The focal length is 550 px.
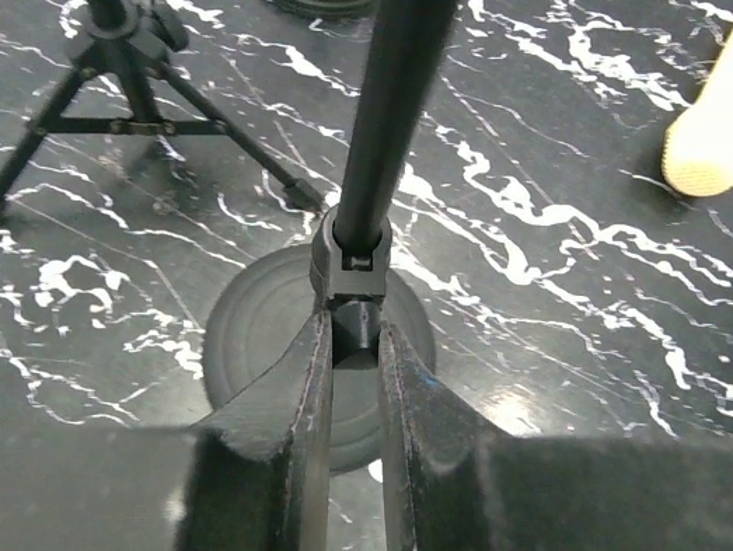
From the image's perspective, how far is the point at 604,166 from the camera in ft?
1.142

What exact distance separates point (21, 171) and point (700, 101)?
0.390 meters

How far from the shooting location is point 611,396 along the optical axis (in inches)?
11.54

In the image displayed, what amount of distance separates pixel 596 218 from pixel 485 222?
0.071m

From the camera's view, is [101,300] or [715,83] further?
[715,83]

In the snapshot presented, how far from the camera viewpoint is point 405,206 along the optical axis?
31.9 centimetres

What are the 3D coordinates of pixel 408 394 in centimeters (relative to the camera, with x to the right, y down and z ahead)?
(0.7, 2.0, 9.3)

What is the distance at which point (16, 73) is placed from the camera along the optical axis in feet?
1.041

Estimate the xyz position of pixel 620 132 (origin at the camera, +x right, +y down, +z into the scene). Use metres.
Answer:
(0.168, -0.094, 0.360)

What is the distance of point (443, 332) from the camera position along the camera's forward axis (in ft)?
0.964

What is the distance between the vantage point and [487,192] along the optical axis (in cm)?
32.9

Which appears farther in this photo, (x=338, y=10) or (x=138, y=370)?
(x=338, y=10)

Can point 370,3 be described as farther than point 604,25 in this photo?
No

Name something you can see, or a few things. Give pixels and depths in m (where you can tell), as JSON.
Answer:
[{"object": "black round-based microphone stand", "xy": [395, 80], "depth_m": 0.078}, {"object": "black tripod stand", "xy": [101, 80]}]

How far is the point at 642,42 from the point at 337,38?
0.223 m

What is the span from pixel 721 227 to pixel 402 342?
309mm

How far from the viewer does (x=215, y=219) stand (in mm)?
300

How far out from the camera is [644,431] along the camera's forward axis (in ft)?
0.947
